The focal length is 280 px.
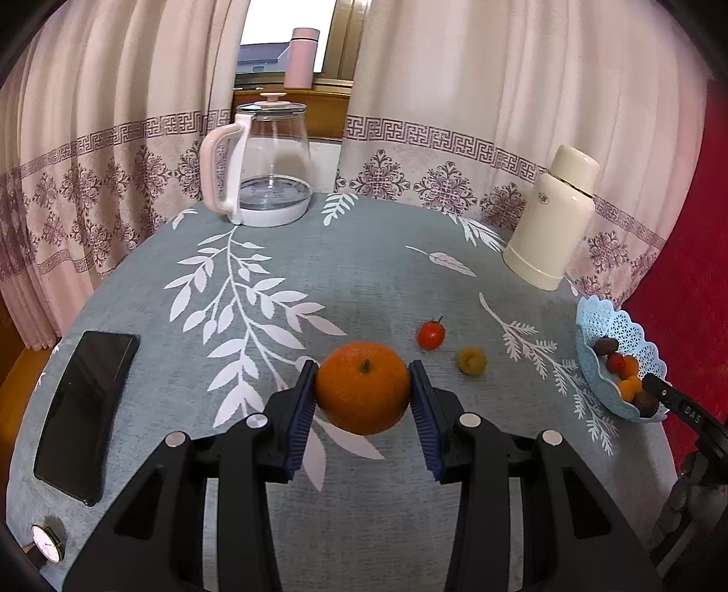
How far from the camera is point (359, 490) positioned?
0.155 meters

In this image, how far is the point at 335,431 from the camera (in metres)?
0.189

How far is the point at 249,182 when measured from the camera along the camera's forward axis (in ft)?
1.249

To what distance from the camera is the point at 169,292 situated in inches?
10.02

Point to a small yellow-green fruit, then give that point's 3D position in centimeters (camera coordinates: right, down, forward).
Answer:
(471, 361), at (10.2, 5.8, 24.0)

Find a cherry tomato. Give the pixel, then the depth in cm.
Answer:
(430, 335), 25.8 cm

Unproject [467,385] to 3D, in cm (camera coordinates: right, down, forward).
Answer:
(9.9, 8.1, 24.0)

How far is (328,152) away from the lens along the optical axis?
561mm

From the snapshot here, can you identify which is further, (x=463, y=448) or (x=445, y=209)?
(x=445, y=209)

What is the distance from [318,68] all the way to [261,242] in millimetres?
557

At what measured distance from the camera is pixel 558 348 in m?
0.296

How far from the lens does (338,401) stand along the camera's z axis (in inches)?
3.96

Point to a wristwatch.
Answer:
[48, 542]

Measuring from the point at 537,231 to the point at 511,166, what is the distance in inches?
11.07

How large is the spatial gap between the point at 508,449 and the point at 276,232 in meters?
0.394

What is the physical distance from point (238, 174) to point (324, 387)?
0.363 m

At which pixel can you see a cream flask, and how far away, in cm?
[553, 219], 35.7 cm

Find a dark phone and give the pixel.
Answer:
[87, 410]

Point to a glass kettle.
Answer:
(269, 173)

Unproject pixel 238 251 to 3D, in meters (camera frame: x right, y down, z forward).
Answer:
(-0.161, -0.061, 0.338)

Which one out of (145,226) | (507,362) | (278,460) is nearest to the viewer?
(278,460)

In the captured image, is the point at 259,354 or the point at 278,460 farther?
the point at 259,354

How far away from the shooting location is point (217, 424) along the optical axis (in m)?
0.171
